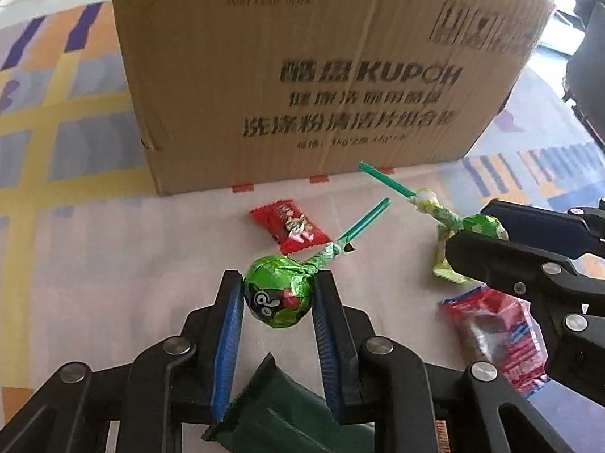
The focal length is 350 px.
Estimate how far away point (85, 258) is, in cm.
17.9
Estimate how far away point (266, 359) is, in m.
0.150
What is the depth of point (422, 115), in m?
0.193
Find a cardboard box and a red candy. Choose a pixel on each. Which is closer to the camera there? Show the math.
Cardboard box: pixel (292, 38), depth ≈ 13.2 cm
Red candy: pixel (285, 222), depth ≈ 19.2 cm
Compare the depths: 13.2 < 19.2
Closer to the camera: cardboard box
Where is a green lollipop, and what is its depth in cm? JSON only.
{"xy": [279, 283], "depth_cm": 11.0}
